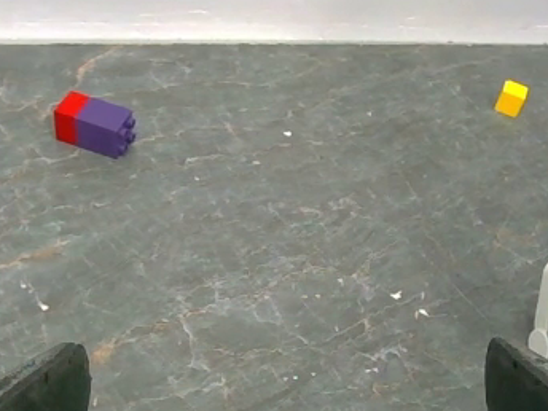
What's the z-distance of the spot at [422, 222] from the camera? approx. 60.8 cm
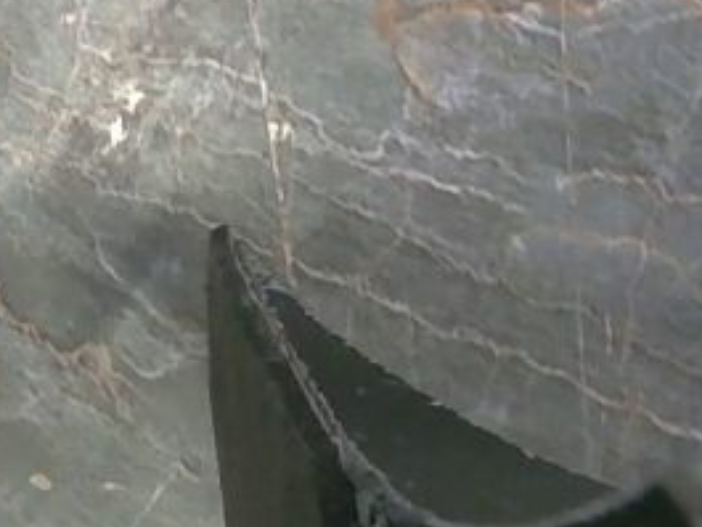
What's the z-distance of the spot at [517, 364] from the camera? approx. 16.5 cm
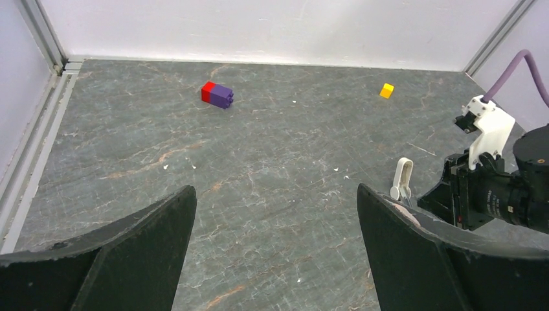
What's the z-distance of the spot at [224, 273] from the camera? approx. 39.1 cm
